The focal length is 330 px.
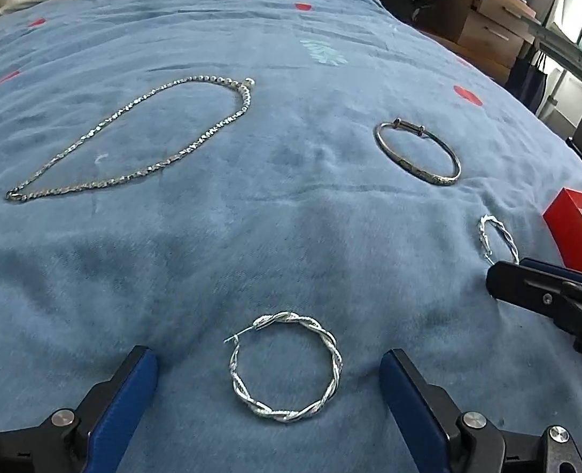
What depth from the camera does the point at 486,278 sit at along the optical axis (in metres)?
0.143

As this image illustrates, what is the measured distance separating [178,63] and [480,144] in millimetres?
278

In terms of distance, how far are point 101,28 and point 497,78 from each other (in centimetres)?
187.8

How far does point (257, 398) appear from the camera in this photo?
9.6 cm

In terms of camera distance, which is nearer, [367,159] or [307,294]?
[307,294]

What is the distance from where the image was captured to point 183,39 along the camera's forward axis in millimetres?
294

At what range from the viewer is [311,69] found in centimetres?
27.9

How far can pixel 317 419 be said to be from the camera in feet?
0.310

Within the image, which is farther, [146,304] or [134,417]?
[146,304]

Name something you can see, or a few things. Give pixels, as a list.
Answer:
- silver chain necklace (133, 142)

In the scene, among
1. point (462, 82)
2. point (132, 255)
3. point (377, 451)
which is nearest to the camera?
point (377, 451)

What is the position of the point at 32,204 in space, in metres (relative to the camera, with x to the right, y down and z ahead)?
(-0.125, -0.019, 0.124)

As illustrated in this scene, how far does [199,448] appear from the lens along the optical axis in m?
0.082

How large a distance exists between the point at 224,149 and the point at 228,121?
2.9 centimetres

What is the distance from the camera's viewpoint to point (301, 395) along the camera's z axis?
0.325 feet

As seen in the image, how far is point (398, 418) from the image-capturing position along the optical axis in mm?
87

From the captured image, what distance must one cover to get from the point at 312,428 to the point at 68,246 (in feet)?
0.386

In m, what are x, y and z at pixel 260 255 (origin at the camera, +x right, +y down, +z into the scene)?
(-0.012, 0.007, 0.130)
